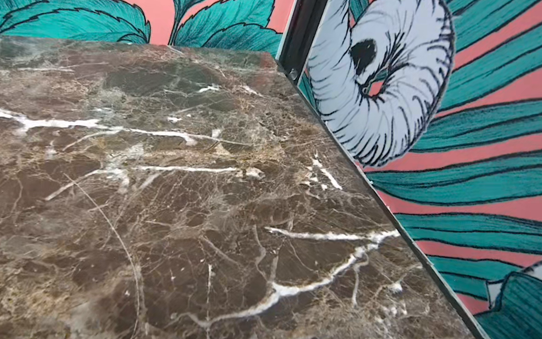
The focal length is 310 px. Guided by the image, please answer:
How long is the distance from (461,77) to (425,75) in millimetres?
35

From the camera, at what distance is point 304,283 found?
216mm

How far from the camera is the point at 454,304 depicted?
0.246 meters

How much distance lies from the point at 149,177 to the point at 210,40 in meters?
0.259

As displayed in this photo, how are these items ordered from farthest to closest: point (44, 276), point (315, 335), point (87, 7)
point (87, 7)
point (315, 335)
point (44, 276)

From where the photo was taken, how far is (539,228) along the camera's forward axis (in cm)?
27.1

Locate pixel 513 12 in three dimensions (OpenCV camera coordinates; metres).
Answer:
(0.186, -0.113, 0.280)

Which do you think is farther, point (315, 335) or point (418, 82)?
point (418, 82)

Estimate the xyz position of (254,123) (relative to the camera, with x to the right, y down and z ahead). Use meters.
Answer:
(-0.020, -0.044, 0.332)

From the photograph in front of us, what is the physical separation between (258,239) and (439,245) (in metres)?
0.209

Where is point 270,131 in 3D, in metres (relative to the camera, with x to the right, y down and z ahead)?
(-0.003, -0.035, 0.330)

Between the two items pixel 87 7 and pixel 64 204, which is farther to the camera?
pixel 87 7

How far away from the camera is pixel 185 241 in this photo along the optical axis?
208 mm

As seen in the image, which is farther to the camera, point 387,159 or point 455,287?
point 387,159

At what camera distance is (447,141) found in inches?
12.82

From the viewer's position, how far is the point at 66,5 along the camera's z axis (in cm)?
33.4

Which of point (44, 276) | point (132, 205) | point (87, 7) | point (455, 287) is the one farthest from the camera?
point (87, 7)

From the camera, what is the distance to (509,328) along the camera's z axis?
28.8 centimetres

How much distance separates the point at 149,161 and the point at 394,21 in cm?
29.8

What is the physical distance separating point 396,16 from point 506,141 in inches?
6.51

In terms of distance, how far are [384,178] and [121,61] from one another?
32.8 centimetres

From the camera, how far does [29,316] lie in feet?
0.478

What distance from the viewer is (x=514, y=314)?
0.933ft
